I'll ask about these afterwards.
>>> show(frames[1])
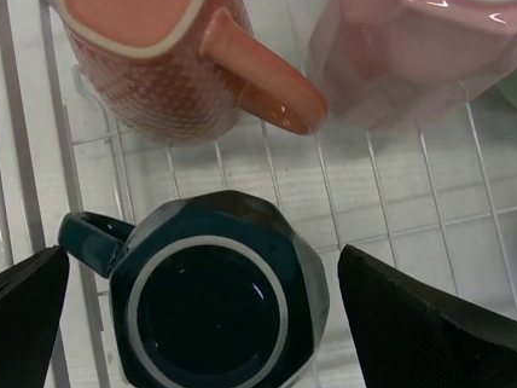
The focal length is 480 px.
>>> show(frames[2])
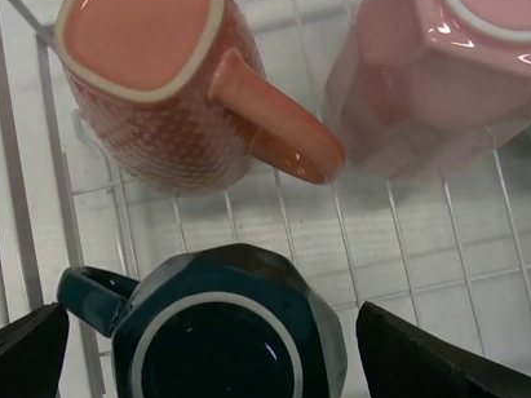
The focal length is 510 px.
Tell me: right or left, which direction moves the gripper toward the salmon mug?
left
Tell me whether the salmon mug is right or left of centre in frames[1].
left
